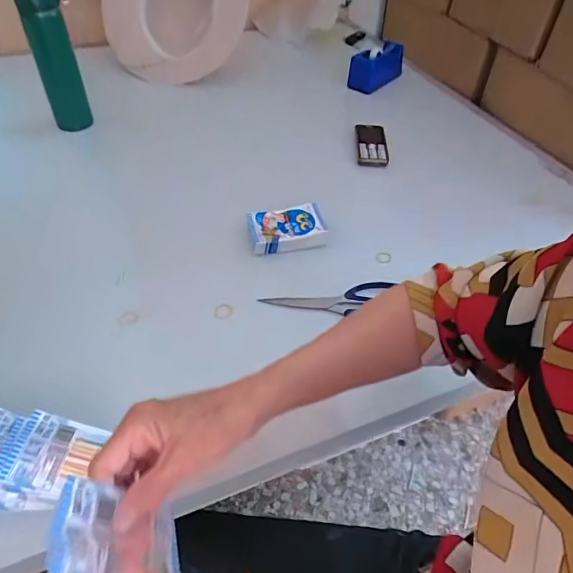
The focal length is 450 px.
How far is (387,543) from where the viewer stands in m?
0.528

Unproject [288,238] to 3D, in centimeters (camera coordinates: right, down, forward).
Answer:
(0.2, -6.7, 63.9)

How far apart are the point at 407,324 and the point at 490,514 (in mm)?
157

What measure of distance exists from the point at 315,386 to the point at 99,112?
3.786 feet

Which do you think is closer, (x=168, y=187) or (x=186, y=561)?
(x=186, y=561)

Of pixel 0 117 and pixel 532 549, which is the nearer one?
pixel 532 549

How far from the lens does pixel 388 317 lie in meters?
0.385

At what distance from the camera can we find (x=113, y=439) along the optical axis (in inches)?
11.95

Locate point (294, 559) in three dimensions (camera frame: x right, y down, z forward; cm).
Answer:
(0.9, 31.0, 51.2)

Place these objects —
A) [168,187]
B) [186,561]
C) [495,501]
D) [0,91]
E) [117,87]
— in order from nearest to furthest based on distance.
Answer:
[495,501] → [186,561] → [0,91] → [117,87] → [168,187]

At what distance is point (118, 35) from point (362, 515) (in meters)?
1.237

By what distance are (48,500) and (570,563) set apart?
39.0 centimetres

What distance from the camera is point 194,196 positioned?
5.036 ft

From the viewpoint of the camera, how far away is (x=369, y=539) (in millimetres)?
530

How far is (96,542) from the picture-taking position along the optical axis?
26.9 centimetres

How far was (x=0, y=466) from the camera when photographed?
0.388m

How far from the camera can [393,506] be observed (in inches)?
42.10

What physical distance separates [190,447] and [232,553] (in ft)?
0.924

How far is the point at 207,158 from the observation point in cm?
144.3

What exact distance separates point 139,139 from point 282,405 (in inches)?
47.14

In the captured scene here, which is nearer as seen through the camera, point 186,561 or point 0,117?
point 186,561

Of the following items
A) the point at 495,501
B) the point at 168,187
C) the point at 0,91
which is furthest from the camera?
the point at 168,187

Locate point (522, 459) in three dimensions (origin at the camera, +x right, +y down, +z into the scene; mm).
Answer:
(130, 95, 249)
